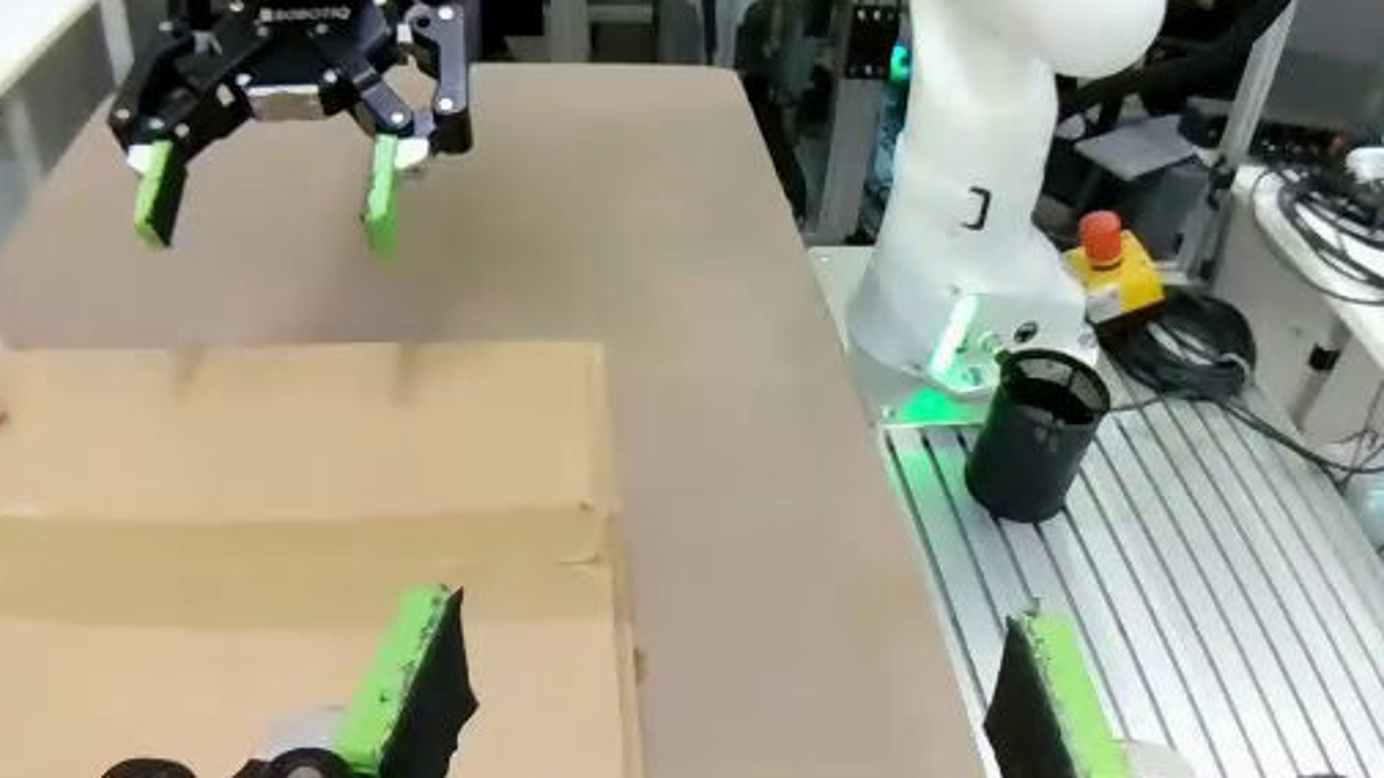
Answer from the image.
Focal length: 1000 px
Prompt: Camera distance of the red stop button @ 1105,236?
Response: 79.8 cm

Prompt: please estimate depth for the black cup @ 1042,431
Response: 64.3 cm

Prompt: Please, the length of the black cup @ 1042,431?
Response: 12.5 cm

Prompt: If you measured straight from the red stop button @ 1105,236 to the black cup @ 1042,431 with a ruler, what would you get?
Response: 25.5 cm

